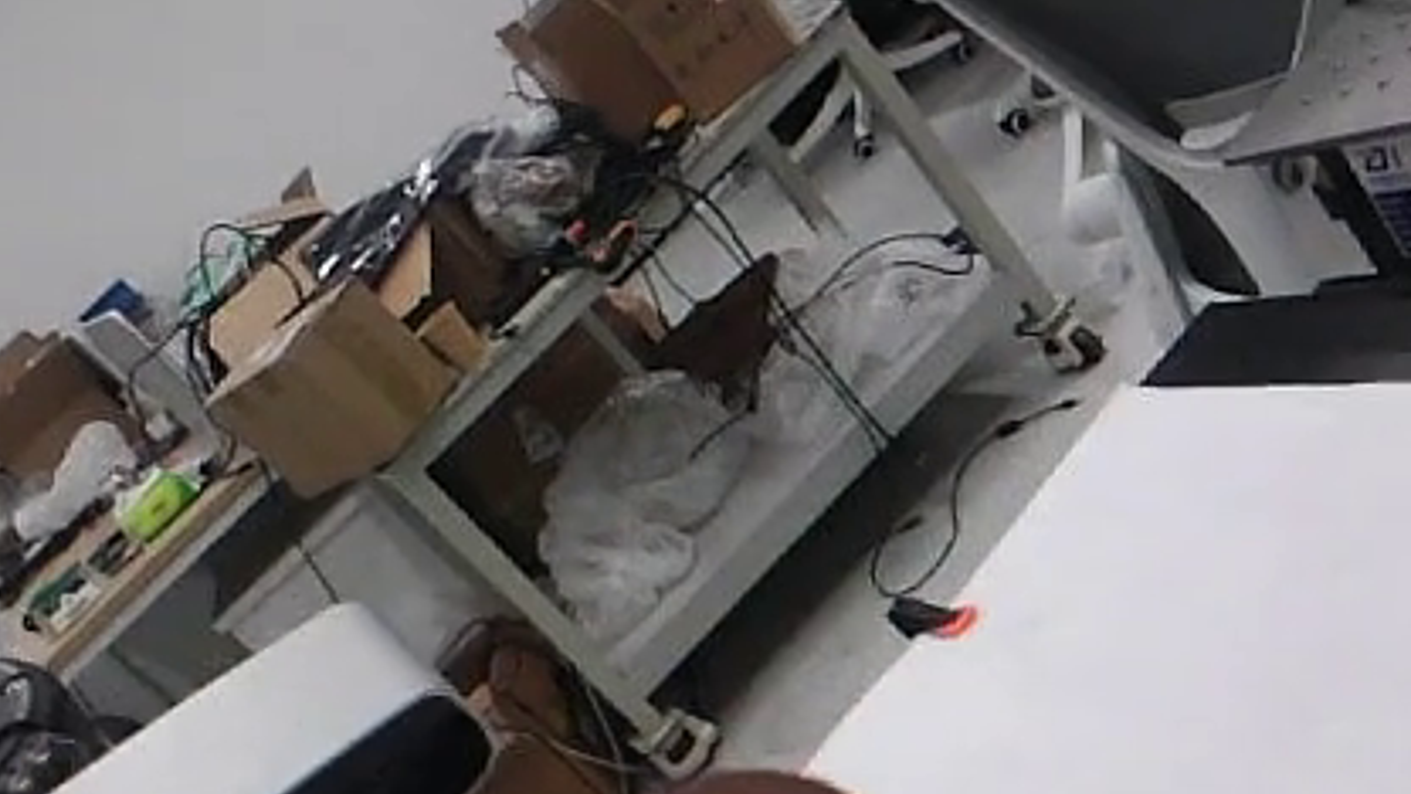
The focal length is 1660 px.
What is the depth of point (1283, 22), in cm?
116.2
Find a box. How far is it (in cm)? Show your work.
Pixel: (330, 398)
Edge pixels: (268, 459), (402, 324)
Size in pixels = √((402 − 268)² + (459 − 324)²) = 190 px
Actual size ≈ 25.4 cm
Depth = focal length × actual size / size in pixels = 1660 × 25.4 / 190 = 221.9 cm
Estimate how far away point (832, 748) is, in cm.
76.8
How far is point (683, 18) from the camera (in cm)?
215.6
